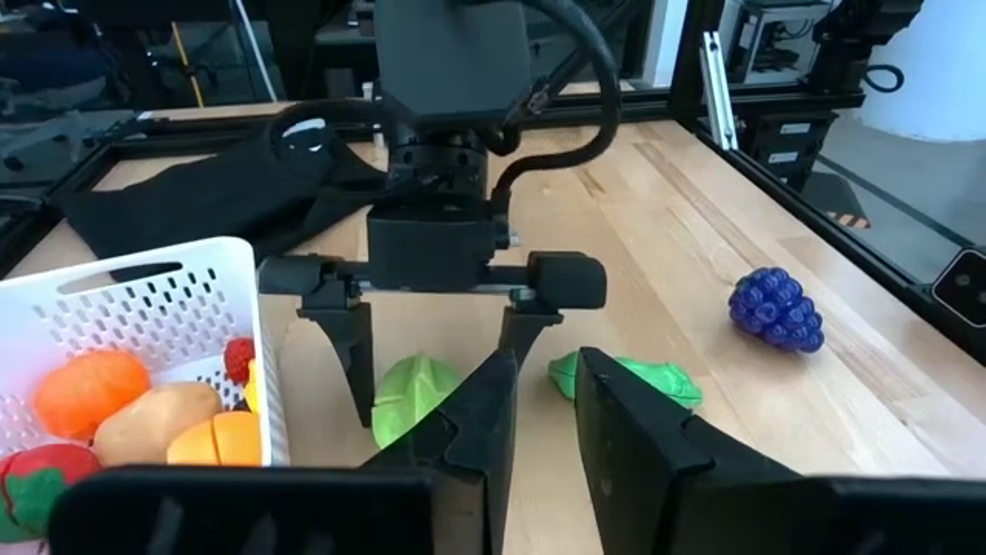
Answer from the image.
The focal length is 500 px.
<question>Looking at this photo, which direction (right or left) should the gripper shift to line up with the orange ball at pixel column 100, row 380?
(A) right (B) left</question>
<answer>B</answer>
<question>Would the gripper fingertips overshoot the strawberry at pixel column 238, row 355 given a forward move of 44 cm?
(A) Yes (B) No</question>
<answer>A</answer>
<question>Should the strawberry at pixel column 238, row 355 go left or right if it is to be horizontally centred in this photo?
(A) left (B) right</question>
<answer>B</answer>
